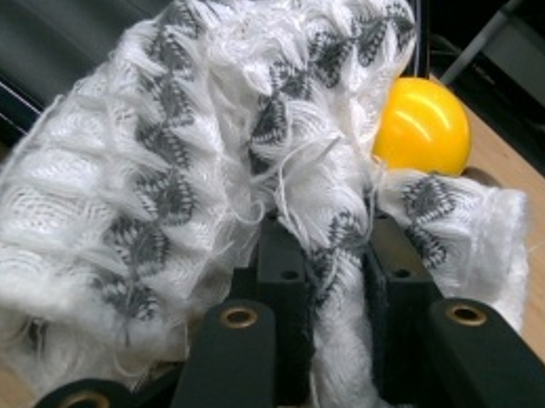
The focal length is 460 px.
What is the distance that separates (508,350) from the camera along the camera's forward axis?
0.060 metres

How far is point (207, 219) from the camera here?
0.095m

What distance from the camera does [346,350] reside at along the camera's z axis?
8.0 cm

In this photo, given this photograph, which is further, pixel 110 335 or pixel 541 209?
pixel 541 209

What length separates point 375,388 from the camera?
0.259ft

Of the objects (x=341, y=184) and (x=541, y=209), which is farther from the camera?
(x=541, y=209)

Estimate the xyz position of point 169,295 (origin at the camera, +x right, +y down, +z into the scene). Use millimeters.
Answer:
(-21, 19, 93)

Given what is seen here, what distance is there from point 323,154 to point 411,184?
0.073ft

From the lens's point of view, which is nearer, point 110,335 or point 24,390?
point 110,335

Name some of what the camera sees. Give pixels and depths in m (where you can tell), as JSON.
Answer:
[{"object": "white-and-grey cloth", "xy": [188, 179], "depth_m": 0.095}, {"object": "yellow ball", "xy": [421, 125]}]

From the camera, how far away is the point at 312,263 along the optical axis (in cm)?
8.7

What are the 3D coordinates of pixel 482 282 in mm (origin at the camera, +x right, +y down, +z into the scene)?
(44, 17, 94)

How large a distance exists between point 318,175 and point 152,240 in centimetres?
3.6

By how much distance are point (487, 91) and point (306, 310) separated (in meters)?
1.810

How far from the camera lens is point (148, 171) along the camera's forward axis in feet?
0.313

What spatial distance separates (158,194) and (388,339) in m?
0.053

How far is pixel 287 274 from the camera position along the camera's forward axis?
0.258 ft

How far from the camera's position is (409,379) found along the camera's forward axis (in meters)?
0.076
